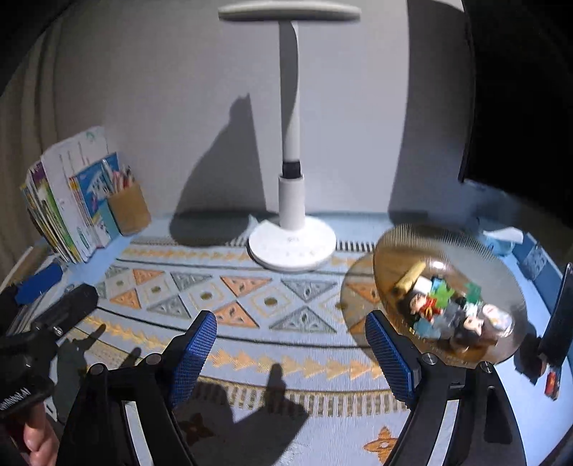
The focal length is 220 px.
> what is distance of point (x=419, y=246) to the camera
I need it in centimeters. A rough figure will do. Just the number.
33
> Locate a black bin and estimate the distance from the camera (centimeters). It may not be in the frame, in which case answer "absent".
absent
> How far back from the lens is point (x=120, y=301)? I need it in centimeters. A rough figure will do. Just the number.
29
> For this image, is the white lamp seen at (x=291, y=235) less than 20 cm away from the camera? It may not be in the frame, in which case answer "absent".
No.
